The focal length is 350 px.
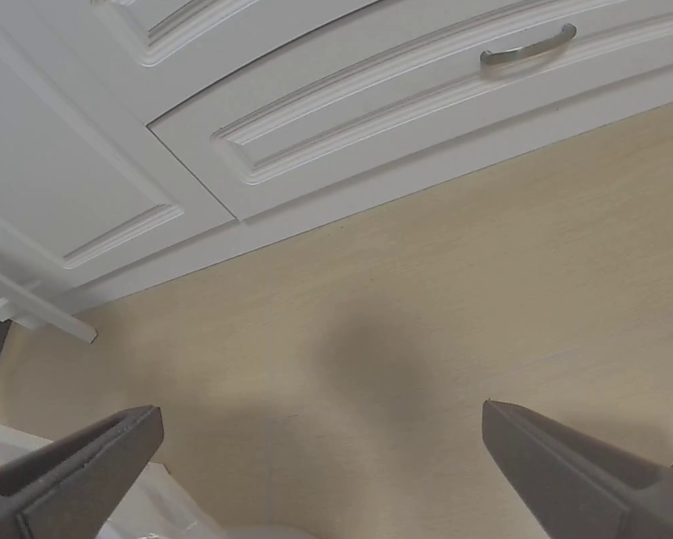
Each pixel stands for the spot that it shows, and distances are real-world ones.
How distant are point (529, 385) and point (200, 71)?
0.431 meters

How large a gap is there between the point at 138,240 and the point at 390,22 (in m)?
0.449

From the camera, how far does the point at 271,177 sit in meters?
0.409

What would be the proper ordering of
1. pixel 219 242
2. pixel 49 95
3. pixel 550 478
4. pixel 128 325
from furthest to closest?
pixel 128 325
pixel 219 242
pixel 49 95
pixel 550 478

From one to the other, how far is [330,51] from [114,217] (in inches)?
14.60

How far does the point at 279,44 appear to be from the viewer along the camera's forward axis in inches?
10.67

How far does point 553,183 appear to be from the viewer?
0.392 metres

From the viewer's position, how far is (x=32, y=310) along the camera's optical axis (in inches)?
19.70

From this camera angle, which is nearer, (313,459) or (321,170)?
(313,459)

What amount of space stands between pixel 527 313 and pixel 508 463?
29.5 centimetres

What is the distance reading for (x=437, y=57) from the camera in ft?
0.983

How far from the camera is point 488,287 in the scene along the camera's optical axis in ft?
1.216

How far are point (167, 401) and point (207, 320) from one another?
13.6 cm

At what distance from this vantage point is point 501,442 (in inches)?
3.54

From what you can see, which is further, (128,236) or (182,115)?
(128,236)

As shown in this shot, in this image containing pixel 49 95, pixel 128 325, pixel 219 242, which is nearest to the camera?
pixel 49 95

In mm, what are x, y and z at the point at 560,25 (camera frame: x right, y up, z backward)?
(230, 238, -267)

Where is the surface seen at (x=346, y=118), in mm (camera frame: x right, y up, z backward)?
(13, 160, -351)

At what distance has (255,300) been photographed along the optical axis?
0.499 meters

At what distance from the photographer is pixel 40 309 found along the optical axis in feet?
1.673

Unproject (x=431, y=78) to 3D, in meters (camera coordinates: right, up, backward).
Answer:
(0.099, 0.192, -0.319)

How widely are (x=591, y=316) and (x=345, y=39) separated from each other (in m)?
0.358
